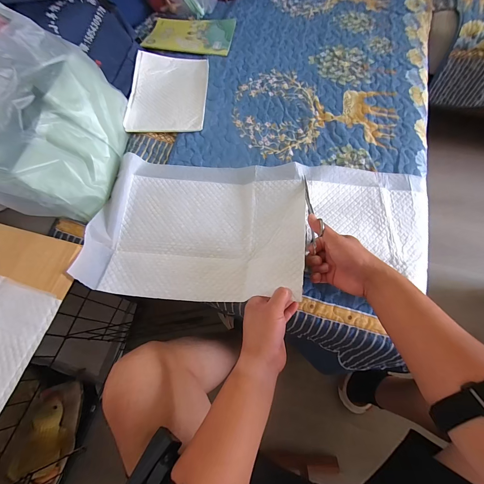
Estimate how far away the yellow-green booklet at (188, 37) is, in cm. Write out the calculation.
Endpoints: (145, 37), (231, 43)
Physical span ~ 26.6 cm
Apparent span = sqrt((231 - 145)**2 + (43 - 37)**2) = 86 px
Focal length ~ 250 px
Depth = focal length * physical span / apparent span = 250 * 26.6 / 86 = 77.3 cm
